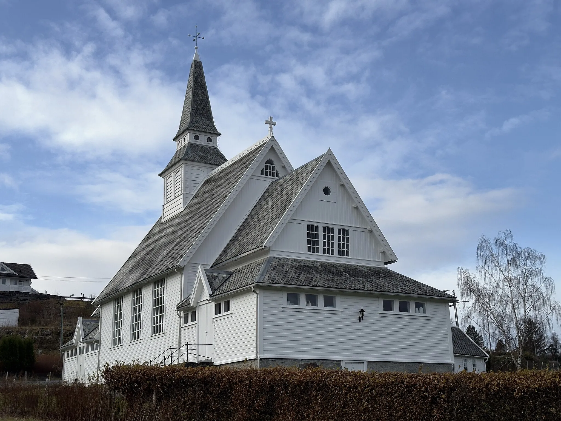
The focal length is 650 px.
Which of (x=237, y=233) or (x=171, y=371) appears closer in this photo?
(x=171, y=371)

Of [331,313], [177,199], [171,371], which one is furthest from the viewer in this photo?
[177,199]

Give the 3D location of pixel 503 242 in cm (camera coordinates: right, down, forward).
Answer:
(1524, 218, 4406)

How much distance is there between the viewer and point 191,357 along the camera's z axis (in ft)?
88.7

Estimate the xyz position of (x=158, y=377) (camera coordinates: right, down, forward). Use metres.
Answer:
(-3.64, 4.97, 19.25)

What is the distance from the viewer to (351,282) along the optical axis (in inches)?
1009

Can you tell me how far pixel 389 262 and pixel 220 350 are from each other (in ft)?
28.1

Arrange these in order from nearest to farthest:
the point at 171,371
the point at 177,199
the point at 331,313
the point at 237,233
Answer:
the point at 171,371
the point at 331,313
the point at 237,233
the point at 177,199

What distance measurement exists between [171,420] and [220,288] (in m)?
8.84

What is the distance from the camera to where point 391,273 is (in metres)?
27.9

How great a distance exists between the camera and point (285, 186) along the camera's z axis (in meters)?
30.0

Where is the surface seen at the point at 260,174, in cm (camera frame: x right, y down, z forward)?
(-99, -183, 3275)

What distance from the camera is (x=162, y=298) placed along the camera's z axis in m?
31.6

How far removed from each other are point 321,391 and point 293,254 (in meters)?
11.4

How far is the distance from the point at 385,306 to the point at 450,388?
1298 cm

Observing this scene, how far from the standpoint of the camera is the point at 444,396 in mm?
13305

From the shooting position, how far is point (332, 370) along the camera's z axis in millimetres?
15844

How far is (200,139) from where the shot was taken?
41812 millimetres

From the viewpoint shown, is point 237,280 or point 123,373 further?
point 237,280

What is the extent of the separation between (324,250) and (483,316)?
69.6 ft

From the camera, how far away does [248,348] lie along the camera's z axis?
23.5 m

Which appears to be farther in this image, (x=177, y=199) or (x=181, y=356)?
(x=177, y=199)

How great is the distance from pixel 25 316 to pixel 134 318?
139 ft
